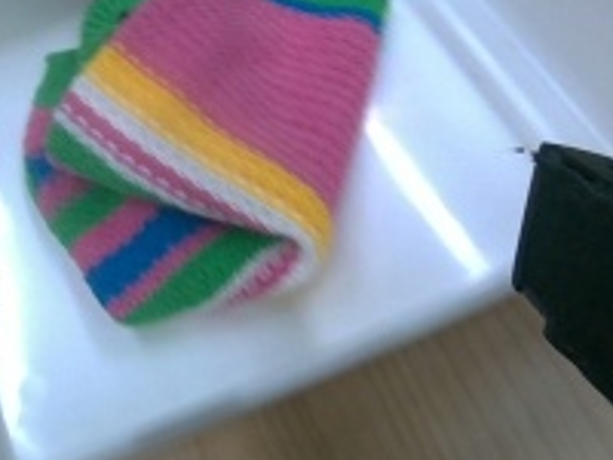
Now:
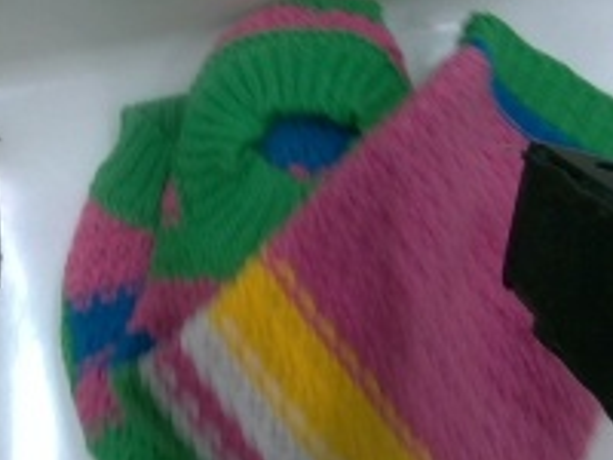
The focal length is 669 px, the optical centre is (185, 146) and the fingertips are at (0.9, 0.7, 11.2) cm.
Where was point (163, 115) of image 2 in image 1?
[71, 54]
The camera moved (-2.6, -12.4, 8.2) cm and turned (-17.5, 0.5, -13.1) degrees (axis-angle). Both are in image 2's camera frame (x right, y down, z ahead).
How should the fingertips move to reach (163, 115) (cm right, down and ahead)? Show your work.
In image 1: (71, 54)
Lens distortion: small
With the camera's turn undone = (71, 54) rotated by (17.5, -0.5, 13.1) degrees = (104, -197)
Parallax in y = -197 - 115 = -312 px
Pixels from centre = -197 - 146 = -343 px
Depth = (focal length * move down - pixels from centre * move ahead) / parallax = (669 * (-12.4) - (-343) * 8.2) / (-312) = (-8295.6 - (-2812.6)) / (-312) = -5483 / (-312) = 17.6 cm
Right of the camera = (x - centre x) * depth / focal length = (163 - 185) * 17.6 / 669 = -0.6 cm
Down from the camera = (y - centre y) * depth / focal length = (115 - 146) * 17.6 / 669 = -0.8 cm
Offset = (right, down, depth) - fingertips = (-0.6, -0.8, 17.6) - (0.9, 0.7, 11.2) = (-1.5, -1.5, 6.4) cm
Between the fingers? no
